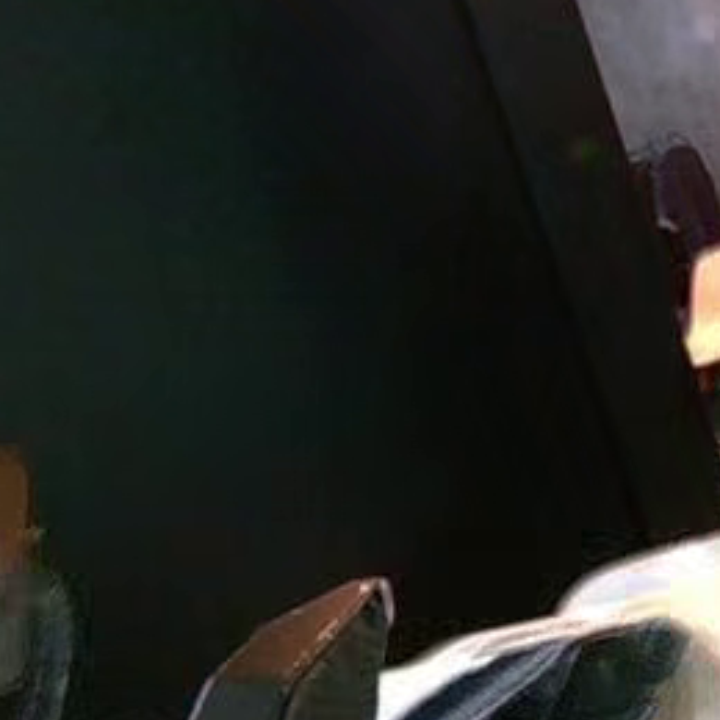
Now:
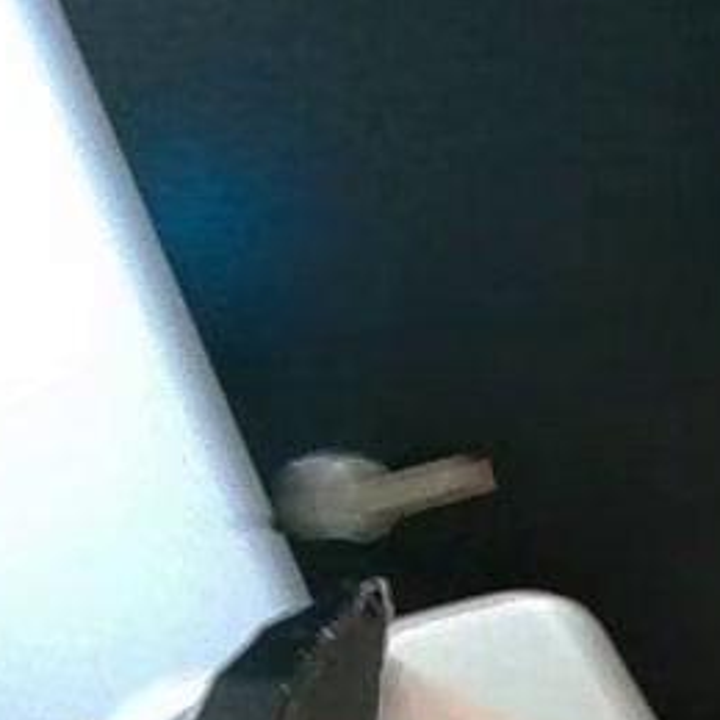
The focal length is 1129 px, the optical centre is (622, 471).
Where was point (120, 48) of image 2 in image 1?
out of view
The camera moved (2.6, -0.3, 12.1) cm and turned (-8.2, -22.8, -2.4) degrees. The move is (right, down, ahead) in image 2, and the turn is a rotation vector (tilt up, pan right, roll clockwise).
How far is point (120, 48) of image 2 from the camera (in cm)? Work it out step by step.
Match in image 1: out of view, so can't triangulate
Depth ≈ 84.0 cm
